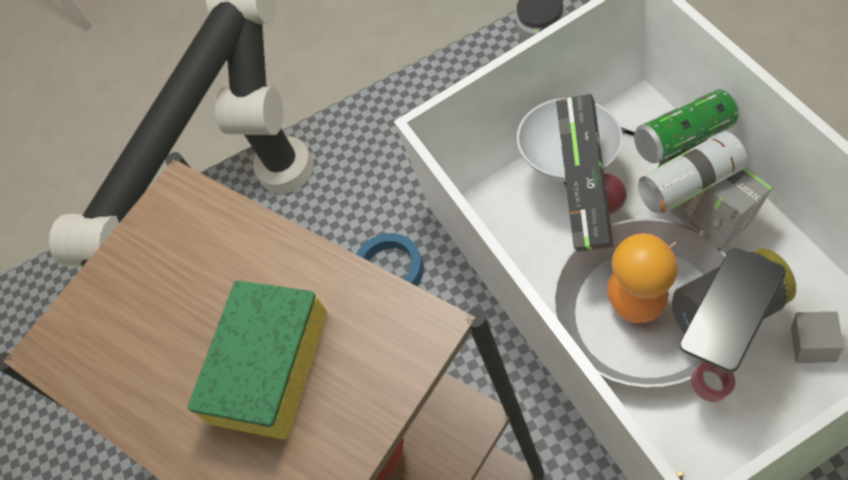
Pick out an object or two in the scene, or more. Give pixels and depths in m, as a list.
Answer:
- box (584, 173): 1.138 m

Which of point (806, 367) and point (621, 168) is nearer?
point (806, 367)

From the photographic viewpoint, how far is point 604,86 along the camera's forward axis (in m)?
1.337

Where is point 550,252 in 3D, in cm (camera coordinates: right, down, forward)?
(18.0, 1.8, 127.0)

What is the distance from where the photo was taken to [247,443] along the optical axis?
70.6 cm

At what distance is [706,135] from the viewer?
1.137 metres

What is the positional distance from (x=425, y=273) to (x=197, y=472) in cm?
63.8

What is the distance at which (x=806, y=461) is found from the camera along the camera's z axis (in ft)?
3.220

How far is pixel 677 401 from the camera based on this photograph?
112.9 centimetres

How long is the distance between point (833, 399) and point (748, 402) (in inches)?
3.88

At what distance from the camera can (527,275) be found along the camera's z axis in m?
1.260

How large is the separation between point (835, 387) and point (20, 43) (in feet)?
8.363

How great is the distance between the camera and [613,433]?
100.1 cm

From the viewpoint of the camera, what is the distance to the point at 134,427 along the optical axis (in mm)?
735

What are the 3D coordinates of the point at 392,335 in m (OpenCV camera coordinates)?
(-0.026, 0.077, 0.725)

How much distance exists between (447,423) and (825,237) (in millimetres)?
578

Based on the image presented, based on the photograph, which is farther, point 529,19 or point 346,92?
point 346,92

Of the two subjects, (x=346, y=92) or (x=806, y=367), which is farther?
(x=346, y=92)
